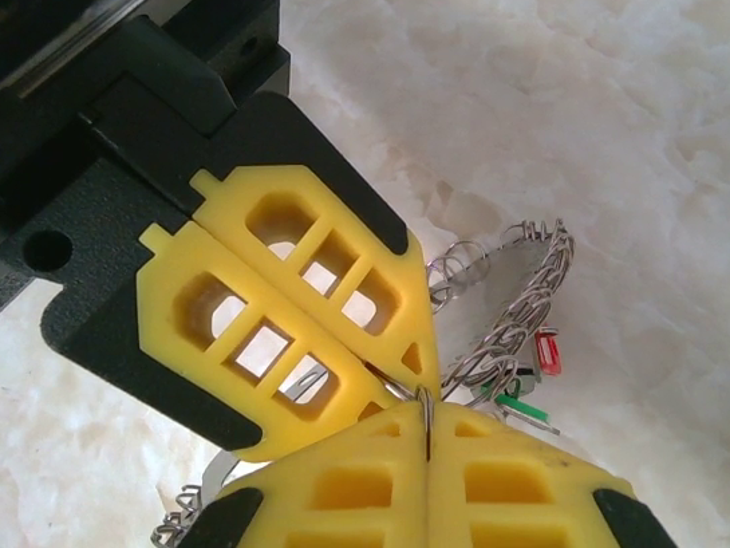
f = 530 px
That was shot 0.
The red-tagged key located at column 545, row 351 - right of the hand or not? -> Yes
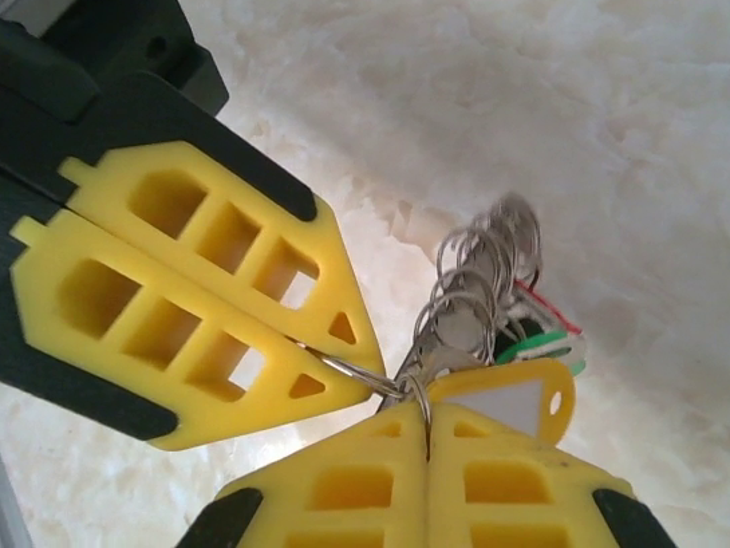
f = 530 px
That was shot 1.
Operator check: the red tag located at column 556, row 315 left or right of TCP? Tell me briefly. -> Right, judging by the image.
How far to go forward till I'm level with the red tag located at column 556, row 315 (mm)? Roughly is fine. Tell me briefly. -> Estimated 125 millimetres.
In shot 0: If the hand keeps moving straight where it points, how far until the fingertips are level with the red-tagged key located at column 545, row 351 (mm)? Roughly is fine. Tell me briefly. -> It's 107 millimetres.
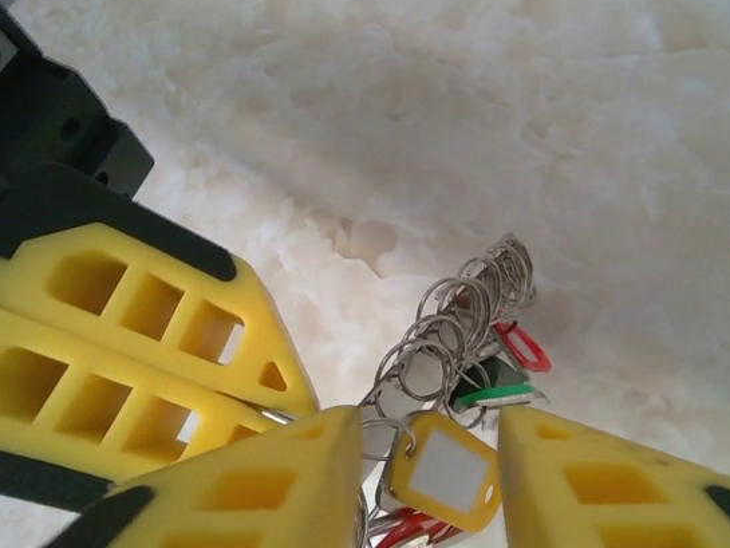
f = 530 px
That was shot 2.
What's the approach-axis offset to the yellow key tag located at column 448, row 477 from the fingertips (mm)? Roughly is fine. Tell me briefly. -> Approx. 17 millimetres.
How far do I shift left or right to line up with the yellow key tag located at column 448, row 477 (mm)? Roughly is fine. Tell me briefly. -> Should be 4 millimetres to the right.
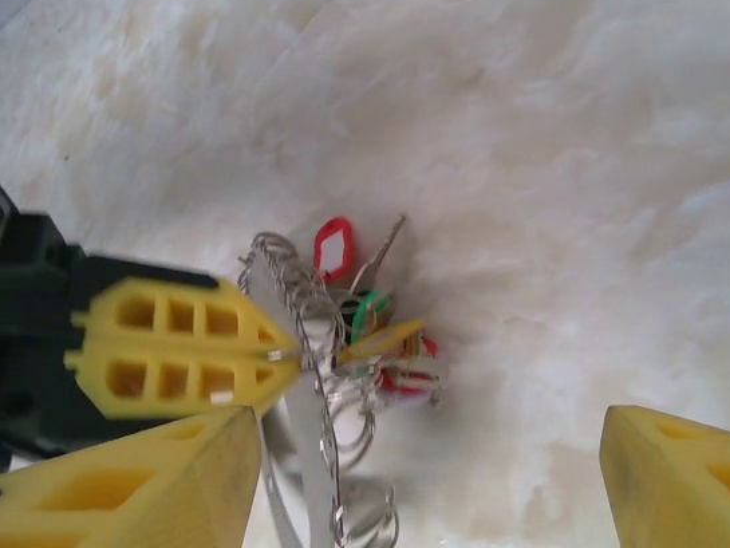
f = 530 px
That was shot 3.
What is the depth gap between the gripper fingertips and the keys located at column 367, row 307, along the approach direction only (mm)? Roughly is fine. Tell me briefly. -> 128 millimetres ahead.
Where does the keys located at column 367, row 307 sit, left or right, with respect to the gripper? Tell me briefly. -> Left for the keys located at column 367, row 307.
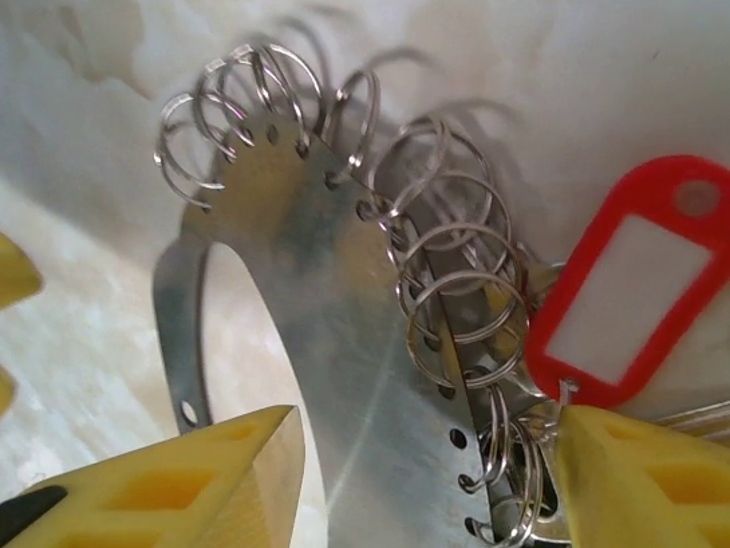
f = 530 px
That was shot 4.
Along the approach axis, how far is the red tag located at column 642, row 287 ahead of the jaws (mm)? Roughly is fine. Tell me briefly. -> 6 millimetres.
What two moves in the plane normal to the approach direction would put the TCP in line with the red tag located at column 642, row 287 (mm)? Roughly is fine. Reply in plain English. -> 35 millimetres to the right and 26 millimetres up to line up with the red tag located at column 642, row 287.
